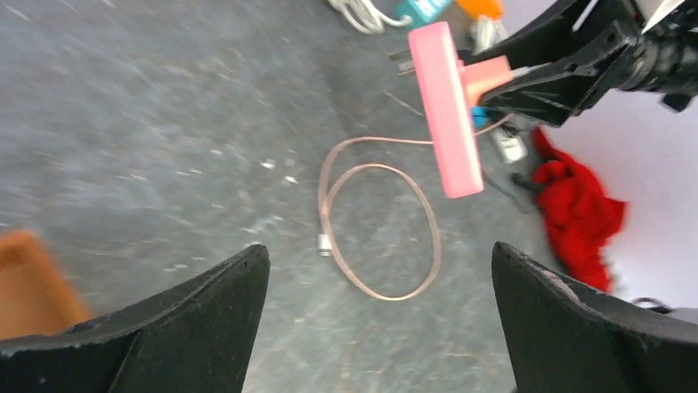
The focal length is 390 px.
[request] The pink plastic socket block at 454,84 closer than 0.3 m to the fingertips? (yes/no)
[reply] yes
